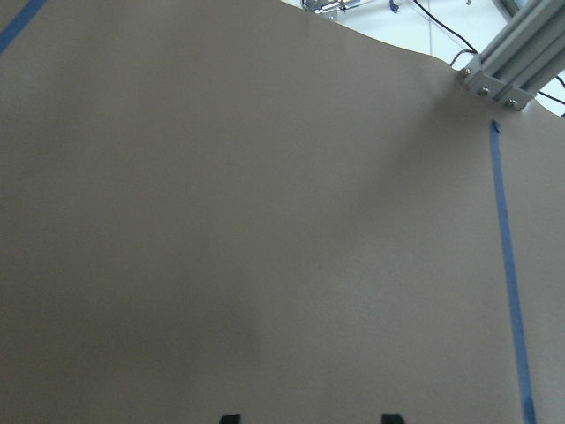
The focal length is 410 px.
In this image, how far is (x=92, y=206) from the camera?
24.0 cm

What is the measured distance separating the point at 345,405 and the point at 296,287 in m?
0.072

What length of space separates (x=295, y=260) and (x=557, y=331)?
0.683ft

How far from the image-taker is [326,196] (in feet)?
0.971

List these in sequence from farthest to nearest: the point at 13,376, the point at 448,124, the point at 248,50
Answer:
the point at 448,124 → the point at 248,50 → the point at 13,376

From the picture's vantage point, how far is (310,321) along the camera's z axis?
24.6 cm

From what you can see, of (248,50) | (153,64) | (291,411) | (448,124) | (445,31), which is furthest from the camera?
(445,31)

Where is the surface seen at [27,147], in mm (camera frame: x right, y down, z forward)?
(-152, -40, 245)

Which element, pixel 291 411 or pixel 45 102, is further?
pixel 45 102

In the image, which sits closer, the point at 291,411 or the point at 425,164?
the point at 291,411

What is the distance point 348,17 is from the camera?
59.6cm

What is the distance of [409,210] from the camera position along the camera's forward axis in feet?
1.031

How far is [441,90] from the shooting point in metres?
0.397

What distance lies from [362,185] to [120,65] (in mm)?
196

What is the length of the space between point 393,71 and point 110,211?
0.938ft

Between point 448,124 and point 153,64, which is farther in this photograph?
point 448,124

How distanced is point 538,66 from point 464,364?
278mm

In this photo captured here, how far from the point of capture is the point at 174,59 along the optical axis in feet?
1.023

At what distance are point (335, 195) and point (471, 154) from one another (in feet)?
0.505

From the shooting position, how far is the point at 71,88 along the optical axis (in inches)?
10.73

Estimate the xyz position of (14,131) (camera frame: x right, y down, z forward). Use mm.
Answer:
(-162, -50, 246)

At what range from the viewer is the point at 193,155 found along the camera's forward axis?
27.8 cm

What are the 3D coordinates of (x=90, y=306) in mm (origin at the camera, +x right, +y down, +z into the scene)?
(-101, 48, 215)
